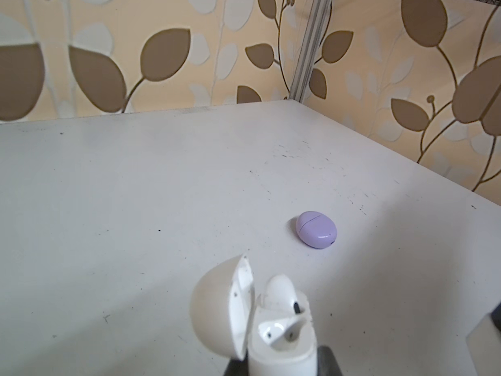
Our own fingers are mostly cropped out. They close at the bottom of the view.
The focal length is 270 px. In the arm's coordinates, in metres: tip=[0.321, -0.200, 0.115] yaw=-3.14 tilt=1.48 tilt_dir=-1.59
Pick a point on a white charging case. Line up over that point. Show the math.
White charging case: pixel (250, 325)
Spot straight below the gripper: (281, 363)
Offset right in the picture ≈ -0.014 m
Offset up in the picture ≈ 0.003 m
Picture right, in the arm's axes = (cos(yaw), sin(yaw)) = (cos(-3.14), sin(-3.14)) = (-1.000, -0.002)
Picture up, in the arm's axes = (-sin(yaw), cos(yaw)) = (0.002, -1.000)
Move = offset right × picture right + offset up × picture up = -0.014 × (-1.000, -0.002) + 0.003 × (0.002, -1.000) = (0.014, -0.003) m
Target = tip + move = (0.321, -0.200) + (0.014, -0.003) = (0.335, -0.203) m
Length of the move = √(0.014² + (-0.003)²) = 0.014 m
Lined up already (within 0.02 m)? 0.014 < 0.02, so yes
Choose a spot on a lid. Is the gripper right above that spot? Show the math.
Lid: pixel (223, 294)
Spot straight below the gripper: (281, 363)
Offset right in the picture ≈ -0.024 m
Offset up in the picture ≈ 0.008 m
Picture right, in the arm's axes = (cos(yaw), sin(yaw)) = (cos(-3.14), sin(-3.14)) = (-1.000, -0.002)
Picture up, in the arm's axes = (-sin(yaw), cos(yaw)) = (0.002, -1.000)
Move = offset right × picture right + offset up × picture up = -0.024 × (-1.000, -0.002) + 0.008 × (0.002, -1.000) = (0.024, -0.008) m
Target = tip + move = (0.321, -0.200) + (0.024, -0.008) = (0.345, -0.208) m
Length of the move = √(0.024² + (-0.008)²) = 0.025 m
Lined up (within 0.02 m)? 0.025 ≥ 0.02, so no
